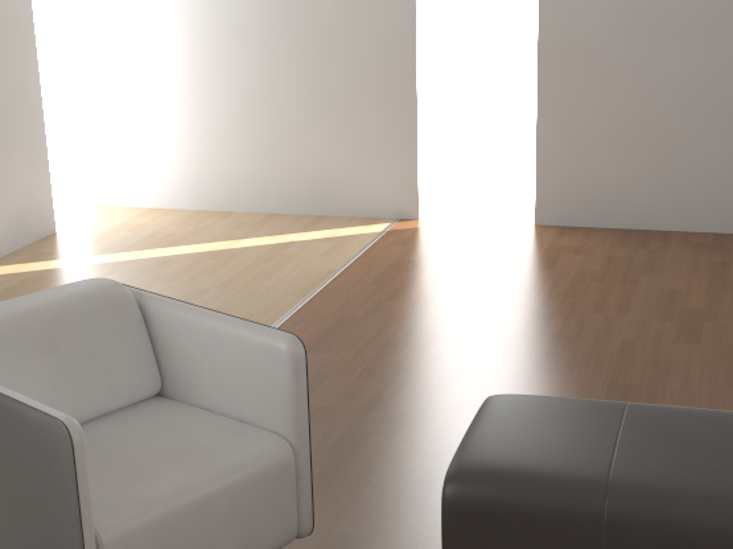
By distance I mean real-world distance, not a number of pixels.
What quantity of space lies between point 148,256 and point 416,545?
3.51 meters

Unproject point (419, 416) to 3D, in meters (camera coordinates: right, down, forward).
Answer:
(0.19, 0.51, 4.25)

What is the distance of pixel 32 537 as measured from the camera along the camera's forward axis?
111 inches

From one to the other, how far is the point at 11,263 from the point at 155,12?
1.90 metres

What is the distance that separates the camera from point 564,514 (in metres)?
2.97

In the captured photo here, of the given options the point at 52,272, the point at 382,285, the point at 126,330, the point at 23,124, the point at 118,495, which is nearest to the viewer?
the point at 118,495

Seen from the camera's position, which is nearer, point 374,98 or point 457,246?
point 457,246

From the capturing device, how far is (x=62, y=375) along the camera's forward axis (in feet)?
10.7

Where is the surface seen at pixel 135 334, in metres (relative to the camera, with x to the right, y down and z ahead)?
(-0.69, 0.18, 3.46)

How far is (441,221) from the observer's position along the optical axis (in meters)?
7.08

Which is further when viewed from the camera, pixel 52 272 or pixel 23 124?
pixel 23 124

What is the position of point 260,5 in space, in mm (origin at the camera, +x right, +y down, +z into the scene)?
(-638, -1618, 7051)

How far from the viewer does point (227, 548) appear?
3.04 meters

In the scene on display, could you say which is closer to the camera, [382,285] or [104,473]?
[104,473]

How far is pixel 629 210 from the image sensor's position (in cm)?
674

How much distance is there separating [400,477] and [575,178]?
3.41 meters

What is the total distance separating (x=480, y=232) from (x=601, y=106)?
0.98 metres

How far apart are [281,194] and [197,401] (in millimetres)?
4012

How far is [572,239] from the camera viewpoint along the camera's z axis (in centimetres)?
659

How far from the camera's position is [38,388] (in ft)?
10.5

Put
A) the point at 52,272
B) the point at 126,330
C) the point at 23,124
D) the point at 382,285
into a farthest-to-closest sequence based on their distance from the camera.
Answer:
the point at 23,124 > the point at 52,272 > the point at 382,285 > the point at 126,330

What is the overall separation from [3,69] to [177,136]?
4.27ft

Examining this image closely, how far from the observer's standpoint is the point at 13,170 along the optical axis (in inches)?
261
